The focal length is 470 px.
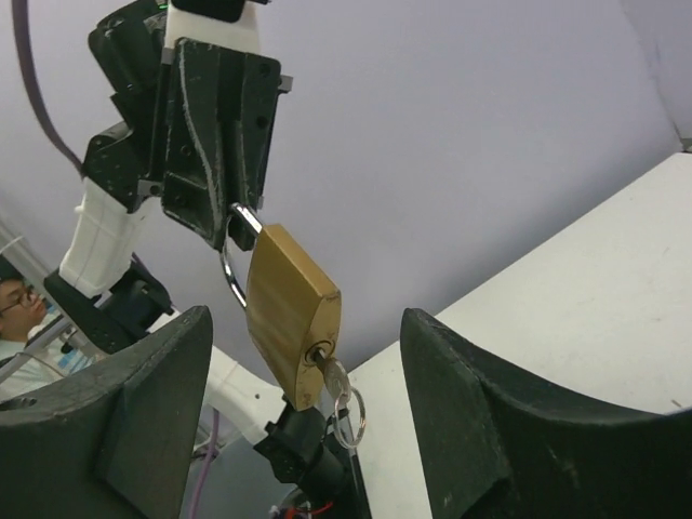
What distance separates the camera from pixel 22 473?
5.1 cm

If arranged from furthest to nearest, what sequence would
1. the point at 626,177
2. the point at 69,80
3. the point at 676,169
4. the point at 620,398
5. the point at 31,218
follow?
1. the point at 626,177
2. the point at 676,169
3. the point at 31,218
4. the point at 69,80
5. the point at 620,398

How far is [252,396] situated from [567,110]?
2.281 feet

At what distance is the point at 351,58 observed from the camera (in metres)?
0.741

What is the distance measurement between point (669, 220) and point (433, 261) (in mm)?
357

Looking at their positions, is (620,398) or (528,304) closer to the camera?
(620,398)

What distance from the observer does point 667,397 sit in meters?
0.487

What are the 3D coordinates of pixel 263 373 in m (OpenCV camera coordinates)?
(-0.160, 0.218, 0.890)

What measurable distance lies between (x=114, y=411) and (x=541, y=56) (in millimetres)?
872

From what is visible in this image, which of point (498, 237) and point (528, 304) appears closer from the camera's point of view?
point (528, 304)

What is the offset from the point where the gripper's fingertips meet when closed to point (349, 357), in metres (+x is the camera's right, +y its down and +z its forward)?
(0.019, 0.171, 0.764)

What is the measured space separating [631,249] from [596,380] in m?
0.241

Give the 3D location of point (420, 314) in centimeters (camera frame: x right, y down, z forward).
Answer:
(2.1, 1.5, 13.5)

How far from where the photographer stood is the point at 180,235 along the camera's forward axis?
784 millimetres

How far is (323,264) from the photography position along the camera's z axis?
845mm

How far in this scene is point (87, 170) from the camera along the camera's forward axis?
1.284 feet

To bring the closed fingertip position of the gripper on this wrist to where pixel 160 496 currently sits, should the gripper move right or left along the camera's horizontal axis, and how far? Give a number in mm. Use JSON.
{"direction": "left", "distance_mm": 26}

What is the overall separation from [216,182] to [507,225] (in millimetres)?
733

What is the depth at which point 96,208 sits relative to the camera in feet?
1.392

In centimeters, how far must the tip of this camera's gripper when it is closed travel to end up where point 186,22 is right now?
20.4

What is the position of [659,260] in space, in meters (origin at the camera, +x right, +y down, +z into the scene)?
(0.415, 0.001, 0.648)

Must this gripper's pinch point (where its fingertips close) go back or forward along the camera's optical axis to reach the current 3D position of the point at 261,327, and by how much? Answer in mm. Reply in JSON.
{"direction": "forward", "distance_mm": 52}

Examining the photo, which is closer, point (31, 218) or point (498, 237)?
point (31, 218)

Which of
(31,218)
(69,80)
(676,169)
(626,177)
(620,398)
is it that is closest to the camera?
(620,398)

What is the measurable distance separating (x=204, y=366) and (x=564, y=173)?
2.817ft

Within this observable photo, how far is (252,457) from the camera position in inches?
32.51

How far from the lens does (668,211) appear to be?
71.4 cm
